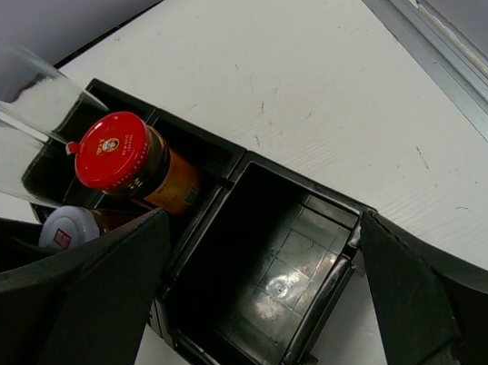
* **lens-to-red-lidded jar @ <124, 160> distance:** 10.3 inches
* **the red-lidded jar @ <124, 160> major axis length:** 4.1 inches
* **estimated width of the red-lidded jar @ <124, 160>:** 2.3 inches
